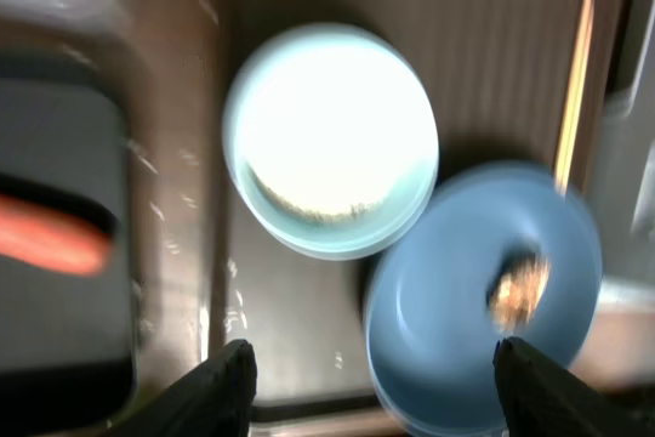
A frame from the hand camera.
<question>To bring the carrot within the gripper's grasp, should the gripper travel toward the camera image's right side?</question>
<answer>No.</answer>
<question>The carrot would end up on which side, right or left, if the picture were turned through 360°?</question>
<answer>Left.</answer>
